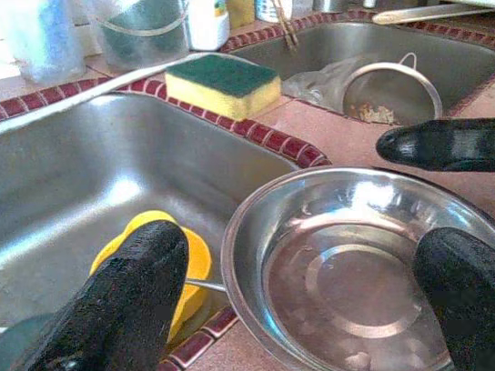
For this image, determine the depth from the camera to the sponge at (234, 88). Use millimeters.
333mm or so.
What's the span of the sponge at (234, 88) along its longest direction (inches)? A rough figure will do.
About 4in, I think.
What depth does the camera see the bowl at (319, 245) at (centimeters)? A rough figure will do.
The depth is 22cm.
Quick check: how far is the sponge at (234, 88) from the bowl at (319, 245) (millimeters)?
~187mm
